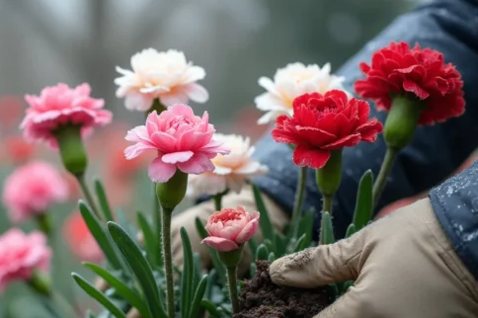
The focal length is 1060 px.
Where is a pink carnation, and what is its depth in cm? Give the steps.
Pixel: (176, 142)
Edge pixels: (125, 139), (227, 149)
Size in pixels = √((227 - 125)² + (149 - 139)²) = 102 px
Actual size ≈ 6.2 cm
Distance from the camera = focal length × actual size / size in pixels = 1060 × 6.2 / 102 = 64.4 cm
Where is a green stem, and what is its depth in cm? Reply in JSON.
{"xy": [168, 262], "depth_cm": 70.1}
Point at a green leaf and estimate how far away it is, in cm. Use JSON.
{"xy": [146, 287], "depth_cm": 71.6}
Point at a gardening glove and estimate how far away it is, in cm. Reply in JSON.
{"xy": [386, 296], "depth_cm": 63.3}
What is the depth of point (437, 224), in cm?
64.5
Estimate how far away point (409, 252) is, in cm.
63.8
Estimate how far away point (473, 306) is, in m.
0.64
